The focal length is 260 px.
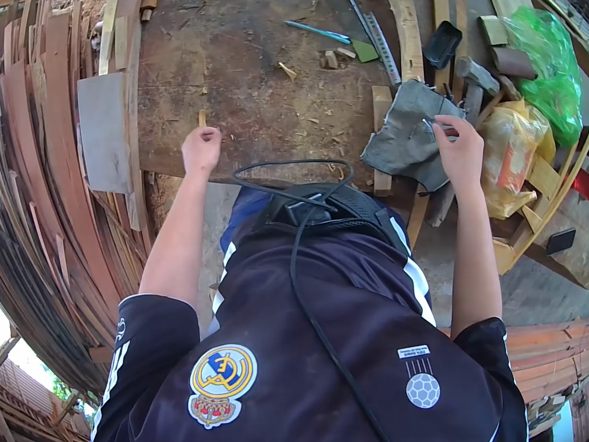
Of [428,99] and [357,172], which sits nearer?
[428,99]

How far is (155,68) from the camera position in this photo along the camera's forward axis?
497 mm

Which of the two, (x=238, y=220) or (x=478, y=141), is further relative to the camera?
(x=238, y=220)

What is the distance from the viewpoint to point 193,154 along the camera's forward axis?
1.537 feet

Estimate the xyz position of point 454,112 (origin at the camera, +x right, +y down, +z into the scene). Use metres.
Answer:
(0.330, -0.216, 0.421)

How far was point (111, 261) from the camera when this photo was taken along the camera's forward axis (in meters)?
1.76

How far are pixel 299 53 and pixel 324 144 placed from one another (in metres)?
0.21

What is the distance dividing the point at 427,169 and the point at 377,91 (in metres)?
0.19

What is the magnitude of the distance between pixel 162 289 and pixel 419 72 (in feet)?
1.88

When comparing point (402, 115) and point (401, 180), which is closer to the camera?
point (402, 115)

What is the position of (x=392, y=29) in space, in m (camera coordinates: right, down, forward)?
(0.212, -0.384, 0.394)

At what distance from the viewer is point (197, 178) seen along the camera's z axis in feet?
1.45

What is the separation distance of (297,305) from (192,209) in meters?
0.26

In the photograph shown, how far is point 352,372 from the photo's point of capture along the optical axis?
0.603 ft

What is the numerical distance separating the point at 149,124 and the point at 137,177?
0.16m

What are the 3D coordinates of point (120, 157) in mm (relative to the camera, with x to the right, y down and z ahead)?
(-406, -155, 503)

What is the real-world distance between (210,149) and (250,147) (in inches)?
4.58

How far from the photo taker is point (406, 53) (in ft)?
1.26

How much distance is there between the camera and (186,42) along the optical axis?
18.09 inches

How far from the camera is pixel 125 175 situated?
0.53m

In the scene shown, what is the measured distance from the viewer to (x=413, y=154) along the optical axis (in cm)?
49.3

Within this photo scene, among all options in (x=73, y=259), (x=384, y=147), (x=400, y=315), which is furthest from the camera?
(x=73, y=259)

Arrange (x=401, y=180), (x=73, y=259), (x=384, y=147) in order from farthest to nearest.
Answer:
(x=73, y=259), (x=401, y=180), (x=384, y=147)
